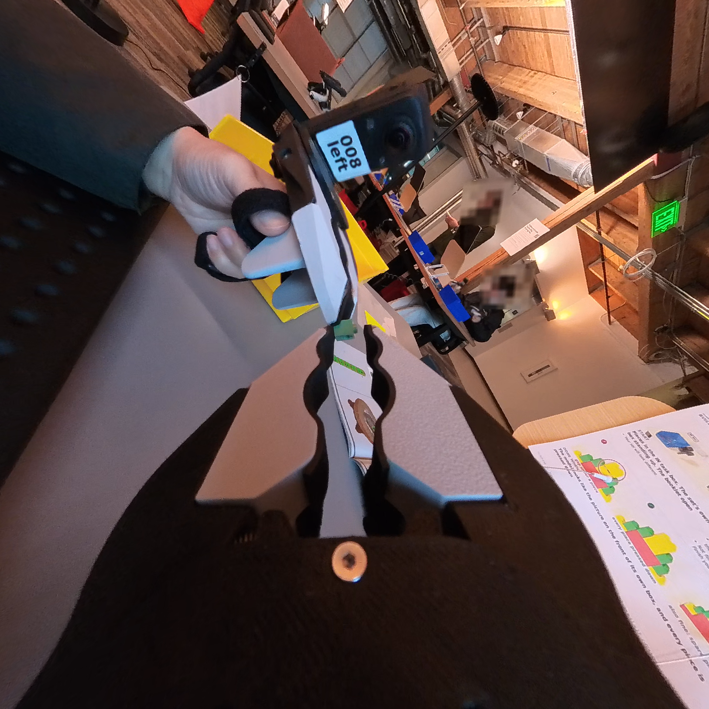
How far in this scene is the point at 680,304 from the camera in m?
4.468

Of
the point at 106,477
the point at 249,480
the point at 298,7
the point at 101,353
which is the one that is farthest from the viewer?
the point at 298,7

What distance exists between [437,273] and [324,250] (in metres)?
2.730

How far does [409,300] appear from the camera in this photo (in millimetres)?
2964

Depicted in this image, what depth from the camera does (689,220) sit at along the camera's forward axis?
336.8cm

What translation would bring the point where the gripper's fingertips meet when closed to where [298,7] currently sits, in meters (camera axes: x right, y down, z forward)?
(-0.374, -2.295, 1.828)

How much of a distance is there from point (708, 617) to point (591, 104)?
3.414m

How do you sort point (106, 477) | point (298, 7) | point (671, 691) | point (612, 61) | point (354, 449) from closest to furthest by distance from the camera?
point (671, 691) < point (106, 477) < point (354, 449) < point (298, 7) < point (612, 61)

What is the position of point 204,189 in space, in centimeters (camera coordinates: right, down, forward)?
(-10.5, -11.5, 20.8)

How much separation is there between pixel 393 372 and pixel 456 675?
0.072 metres

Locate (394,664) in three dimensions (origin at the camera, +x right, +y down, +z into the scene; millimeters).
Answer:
(5, 42, 40)

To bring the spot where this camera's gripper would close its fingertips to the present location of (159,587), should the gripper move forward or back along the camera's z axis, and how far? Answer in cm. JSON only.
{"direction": "back", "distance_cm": 10.3}

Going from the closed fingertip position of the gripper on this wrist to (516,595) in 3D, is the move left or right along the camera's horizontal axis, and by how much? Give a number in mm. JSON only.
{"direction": "right", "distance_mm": 27}

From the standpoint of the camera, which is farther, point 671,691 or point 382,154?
point 382,154

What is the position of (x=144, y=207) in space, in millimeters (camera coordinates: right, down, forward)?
(-173, -122, 246)

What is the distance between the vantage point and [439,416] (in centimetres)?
8.4

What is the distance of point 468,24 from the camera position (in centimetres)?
479.6

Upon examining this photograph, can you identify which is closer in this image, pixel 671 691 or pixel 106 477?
pixel 671 691

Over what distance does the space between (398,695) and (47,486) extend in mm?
183

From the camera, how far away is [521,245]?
331.5 cm

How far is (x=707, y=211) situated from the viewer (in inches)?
130.99

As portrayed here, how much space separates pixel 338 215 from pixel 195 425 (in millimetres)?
183

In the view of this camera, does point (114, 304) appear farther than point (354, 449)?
No

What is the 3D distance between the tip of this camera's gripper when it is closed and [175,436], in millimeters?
144

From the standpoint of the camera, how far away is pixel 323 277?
0.148 meters

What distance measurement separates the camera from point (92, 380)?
17.7cm

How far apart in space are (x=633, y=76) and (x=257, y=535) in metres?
3.766
